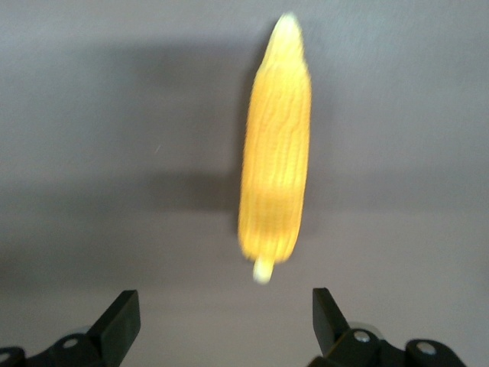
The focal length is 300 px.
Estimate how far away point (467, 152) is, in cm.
23.6
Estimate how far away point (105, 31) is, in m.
0.215
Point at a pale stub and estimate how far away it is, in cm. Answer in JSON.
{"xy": [263, 269], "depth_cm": 25.1}
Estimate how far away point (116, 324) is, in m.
0.122
